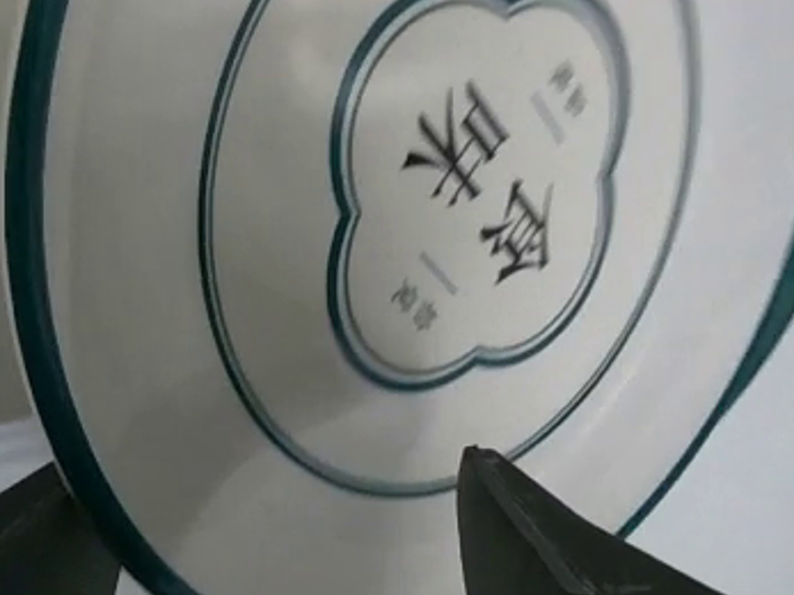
Is the plate @ x=449, y=145 positioned less than 9 centimetres from the arm's fingertips?
Answer: Yes.
